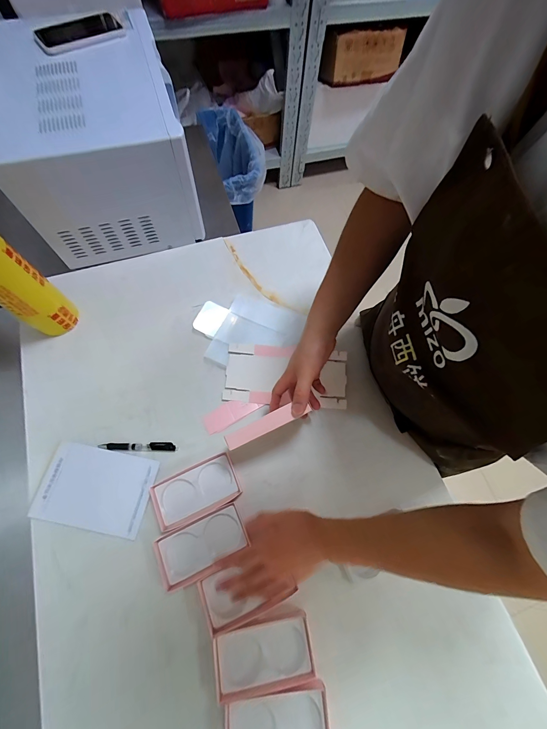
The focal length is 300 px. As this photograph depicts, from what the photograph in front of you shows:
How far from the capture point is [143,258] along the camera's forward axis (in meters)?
0.721

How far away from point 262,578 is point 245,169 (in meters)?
1.349

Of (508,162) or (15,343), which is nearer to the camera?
(508,162)

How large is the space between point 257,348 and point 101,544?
17.34 inches

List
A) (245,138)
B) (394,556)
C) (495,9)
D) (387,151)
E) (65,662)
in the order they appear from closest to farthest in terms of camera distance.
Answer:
(495,9) → (387,151) → (394,556) → (65,662) → (245,138)

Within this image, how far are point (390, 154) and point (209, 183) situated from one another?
137.4 centimetres

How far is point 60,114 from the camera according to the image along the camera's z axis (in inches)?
20.48

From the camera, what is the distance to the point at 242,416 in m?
0.589

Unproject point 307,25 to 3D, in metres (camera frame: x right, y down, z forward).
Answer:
(0.137, -1.353, 1.196)

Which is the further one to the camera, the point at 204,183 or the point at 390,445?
the point at 204,183

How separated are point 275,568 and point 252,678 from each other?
17.4cm

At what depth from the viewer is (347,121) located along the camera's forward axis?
1.593 meters

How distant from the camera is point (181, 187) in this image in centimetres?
61.7

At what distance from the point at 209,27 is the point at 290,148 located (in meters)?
0.652

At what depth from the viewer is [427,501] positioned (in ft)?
1.740

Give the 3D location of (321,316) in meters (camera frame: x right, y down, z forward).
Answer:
(0.073, -0.073, 0.458)

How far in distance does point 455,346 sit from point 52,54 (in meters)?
0.858

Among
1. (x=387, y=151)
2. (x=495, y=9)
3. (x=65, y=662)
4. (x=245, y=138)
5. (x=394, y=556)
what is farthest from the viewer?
(x=245, y=138)

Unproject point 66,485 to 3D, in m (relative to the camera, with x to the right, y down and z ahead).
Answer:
(-0.367, 0.215, 0.532)

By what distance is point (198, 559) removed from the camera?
0.488 metres

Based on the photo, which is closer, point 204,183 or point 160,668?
point 160,668

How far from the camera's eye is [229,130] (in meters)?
1.323

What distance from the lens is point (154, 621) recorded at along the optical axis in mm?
478
